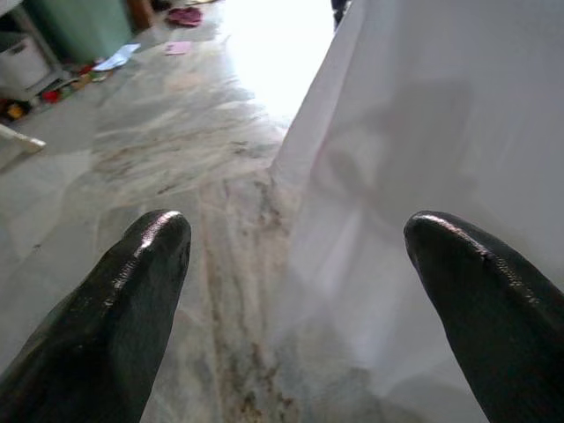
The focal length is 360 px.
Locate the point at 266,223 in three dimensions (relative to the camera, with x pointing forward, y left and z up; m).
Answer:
(1.016, 0.053, -0.039)

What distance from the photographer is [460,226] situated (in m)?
0.084

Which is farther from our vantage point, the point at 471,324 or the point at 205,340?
the point at 205,340

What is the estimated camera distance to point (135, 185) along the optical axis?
1.163 m

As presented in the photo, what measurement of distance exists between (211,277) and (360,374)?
0.424 metres

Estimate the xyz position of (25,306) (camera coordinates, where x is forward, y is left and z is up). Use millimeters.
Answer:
(900, 653, -244)

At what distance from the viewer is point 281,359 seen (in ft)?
2.546

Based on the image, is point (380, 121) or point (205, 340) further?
point (205, 340)

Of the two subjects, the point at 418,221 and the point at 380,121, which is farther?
the point at 380,121

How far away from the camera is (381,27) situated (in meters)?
0.272

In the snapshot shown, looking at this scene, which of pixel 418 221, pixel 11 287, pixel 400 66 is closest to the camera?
pixel 418 221

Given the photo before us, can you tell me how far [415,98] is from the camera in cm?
27.9

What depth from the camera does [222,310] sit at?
2.815 feet

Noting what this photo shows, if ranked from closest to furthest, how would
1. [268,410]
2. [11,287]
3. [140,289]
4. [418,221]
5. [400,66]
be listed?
[140,289] < [418,221] < [400,66] < [268,410] < [11,287]

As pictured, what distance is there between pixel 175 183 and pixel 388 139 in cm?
94.7

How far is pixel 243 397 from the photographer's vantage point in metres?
0.734

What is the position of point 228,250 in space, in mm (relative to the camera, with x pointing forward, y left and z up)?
(965, 152, -110)

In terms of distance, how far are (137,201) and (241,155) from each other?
0.363 meters

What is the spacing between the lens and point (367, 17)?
0.905ft

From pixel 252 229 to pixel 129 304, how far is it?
0.943m

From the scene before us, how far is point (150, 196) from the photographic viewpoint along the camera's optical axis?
1126mm

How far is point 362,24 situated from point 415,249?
0.242 metres

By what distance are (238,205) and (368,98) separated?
0.791 metres
